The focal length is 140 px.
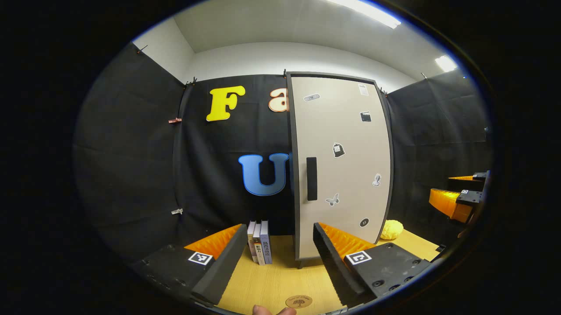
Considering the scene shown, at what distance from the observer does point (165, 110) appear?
2.202ft

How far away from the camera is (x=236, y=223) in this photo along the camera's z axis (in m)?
0.89

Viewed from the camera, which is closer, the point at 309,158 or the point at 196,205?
the point at 309,158

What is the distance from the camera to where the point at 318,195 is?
43.1cm

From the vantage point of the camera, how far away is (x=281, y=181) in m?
0.91

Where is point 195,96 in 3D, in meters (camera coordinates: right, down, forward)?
(-0.668, -0.573, 0.868)

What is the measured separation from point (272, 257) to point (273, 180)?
561 millimetres

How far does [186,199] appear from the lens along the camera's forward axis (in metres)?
0.83

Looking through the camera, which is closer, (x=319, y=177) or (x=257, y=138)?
(x=319, y=177)

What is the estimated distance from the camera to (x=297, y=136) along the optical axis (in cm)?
43.7

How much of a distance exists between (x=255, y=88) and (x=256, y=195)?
0.89 m

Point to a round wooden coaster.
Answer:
(299, 301)

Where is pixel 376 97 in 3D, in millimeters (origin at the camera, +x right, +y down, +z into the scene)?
(406, -295, 426)

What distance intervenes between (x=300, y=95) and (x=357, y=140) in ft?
0.88

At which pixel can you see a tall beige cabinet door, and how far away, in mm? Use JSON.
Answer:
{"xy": [339, 166], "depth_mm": 430}

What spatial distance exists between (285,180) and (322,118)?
0.58m

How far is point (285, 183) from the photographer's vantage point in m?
0.92

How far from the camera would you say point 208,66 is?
918mm

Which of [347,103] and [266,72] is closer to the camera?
[347,103]
